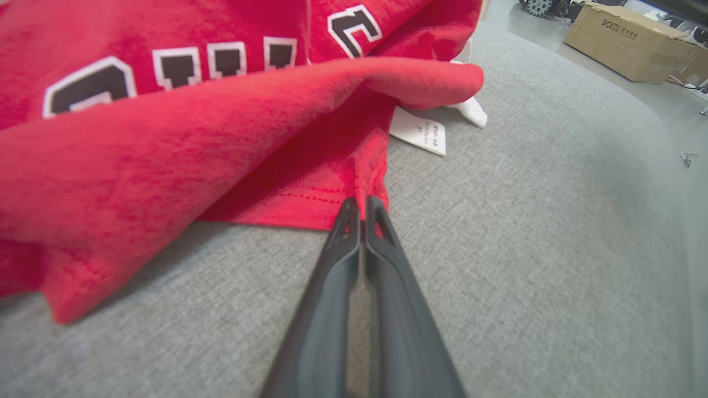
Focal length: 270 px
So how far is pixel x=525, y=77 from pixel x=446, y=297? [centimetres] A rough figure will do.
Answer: approximately 23 centimetres
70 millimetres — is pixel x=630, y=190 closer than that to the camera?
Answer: no
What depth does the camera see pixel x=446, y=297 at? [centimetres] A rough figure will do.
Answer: approximately 9 centimetres
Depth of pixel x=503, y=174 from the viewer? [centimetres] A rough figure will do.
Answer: approximately 13 centimetres
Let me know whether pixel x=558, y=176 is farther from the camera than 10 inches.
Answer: no
